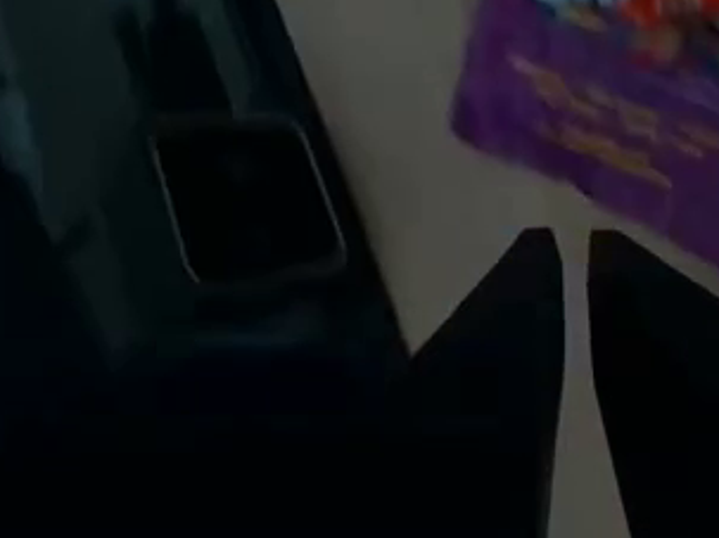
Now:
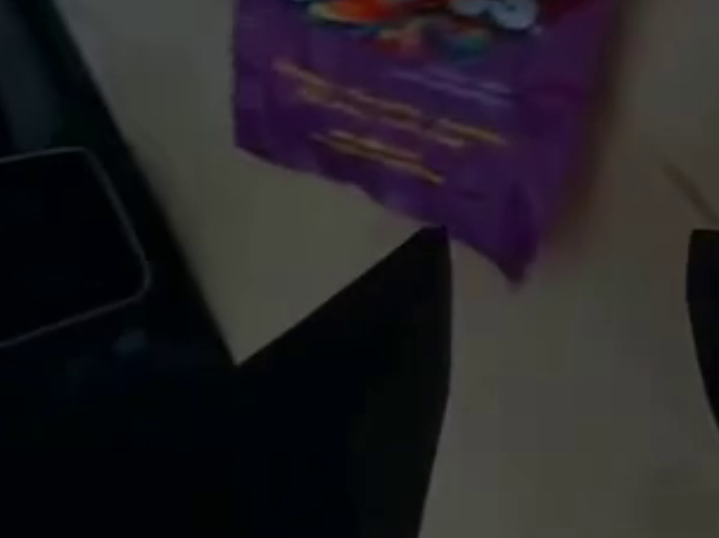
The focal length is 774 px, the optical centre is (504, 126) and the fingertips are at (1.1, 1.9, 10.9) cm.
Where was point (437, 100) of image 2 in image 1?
[681, 108]
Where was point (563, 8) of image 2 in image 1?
out of view
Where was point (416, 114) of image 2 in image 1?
[654, 119]
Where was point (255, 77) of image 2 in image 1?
[485, 69]
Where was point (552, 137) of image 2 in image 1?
out of view
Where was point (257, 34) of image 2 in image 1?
[497, 30]
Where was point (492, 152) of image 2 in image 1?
out of view
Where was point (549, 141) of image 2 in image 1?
out of view
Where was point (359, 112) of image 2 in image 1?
[592, 112]
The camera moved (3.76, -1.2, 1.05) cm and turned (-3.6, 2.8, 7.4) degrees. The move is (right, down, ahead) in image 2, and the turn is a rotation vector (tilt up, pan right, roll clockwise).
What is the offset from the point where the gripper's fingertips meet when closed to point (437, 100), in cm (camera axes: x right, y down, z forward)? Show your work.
Match in image 1: (681, 108)
Lens distortion: small
Without the rotation = (681, 108) rotated by (3.6, -2.8, -7.4) degrees = (635, 40)
Parallax in x = 635 - 437 = 198 px
Pixels from centre = 635 - 504 = 131 px
Depth = (focal length × move right - pixels from centre × move ahead) / parallax = (774 × 3.76 - 131 × 1.05) / 198 = (2910.24 - 137.55) / 198 = 2772.69 / 198 = 14.0 cm
Right of the camera = (x - centre x) × depth / focal length = (437 - 504) × 14.0 / 774 = -1.2 cm
Down from the camera = (y - centre y) × depth / focal length = (100 - 126) × 14.0 / 774 = -0.5 cm
From the fingertips = (right, down, depth) - fingertips = (-1.2, -0.5, 14.0) - (1.1, 1.9, 10.9) = (-2.3, -2.4, 3.1) cm
Is that point where the fingertips would close? no
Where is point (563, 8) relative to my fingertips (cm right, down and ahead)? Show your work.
Match in image 1: out of view, so can't triangulate
Depth by eye ≈ 12.3 cm
Right of the camera = (x - centre x) × depth / focal length = (563 - 504) × 12.3 / 774 = 0.9 cm
Down from the camera = (y - centre y) × depth / focal length = (8 - 126) × 12.3 / 774 = -1.9 cm
From the fingertips = (right, down, depth) - fingertips = (0.9, -1.9, 12.3) - (1.1, 1.9, 10.9) = (-0.2, -3.8, 1.4) cm
Is that point where the fingertips would close? no
